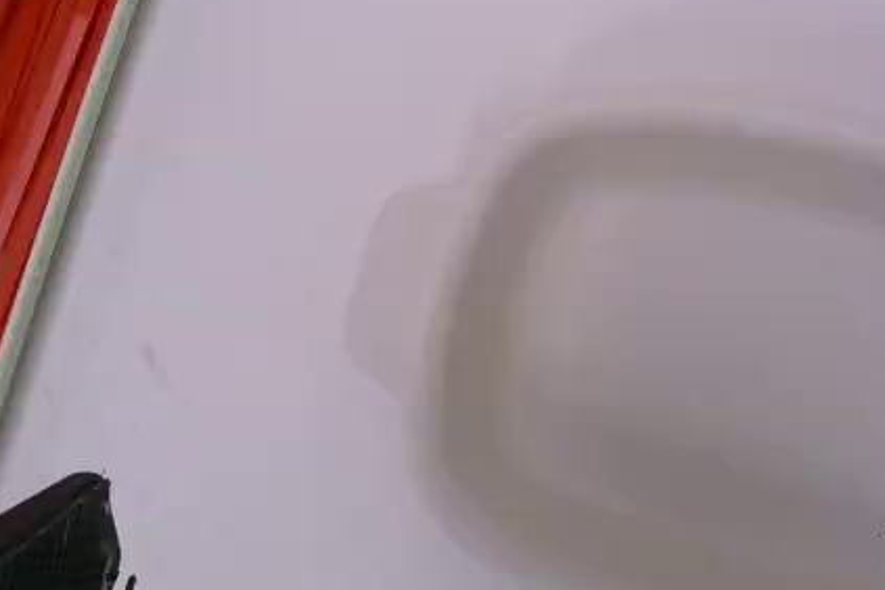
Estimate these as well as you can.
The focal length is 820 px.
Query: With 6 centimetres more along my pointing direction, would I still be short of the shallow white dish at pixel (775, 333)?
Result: yes
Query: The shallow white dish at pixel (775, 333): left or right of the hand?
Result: right
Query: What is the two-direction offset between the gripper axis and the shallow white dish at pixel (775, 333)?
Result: right by 8.3 centimetres, then down by 7.3 centimetres
